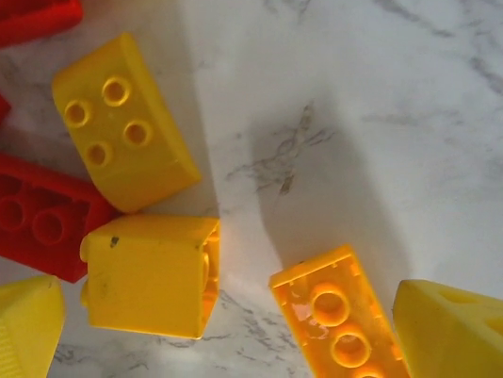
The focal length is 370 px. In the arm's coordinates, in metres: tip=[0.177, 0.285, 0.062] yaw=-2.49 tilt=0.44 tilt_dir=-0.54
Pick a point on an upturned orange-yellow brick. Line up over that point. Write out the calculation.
Upturned orange-yellow brick: pixel (335, 316)
Spot straight below the gripper: (252, 245)
Error right in the picture ≈ 0.030 m
Error up in the picture ≈ -0.020 m
Picture right, in the arm's axes = (cos(yaw), sin(yaw)) = (cos(-2.49), sin(-2.49)) = (-0.795, -0.606)
Picture up, in the arm's axes = (-sin(yaw), cos(yaw)) = (0.606, -0.795)
Move = error right * picture right + error up * picture up = 0.030 * (-0.795, -0.606) + (-0.020) * (0.606, -0.795) = (-0.036, -0.002) m
Goal = tip + move = (0.177, 0.285) + (-0.036, -0.002) = (0.141, 0.283) m
Distance to move = sqrt((-0.036)^2 + (-0.002)^2) = 0.036 m
Already lined up (within 0.02 m)? 0.036 >= 0.02, so no
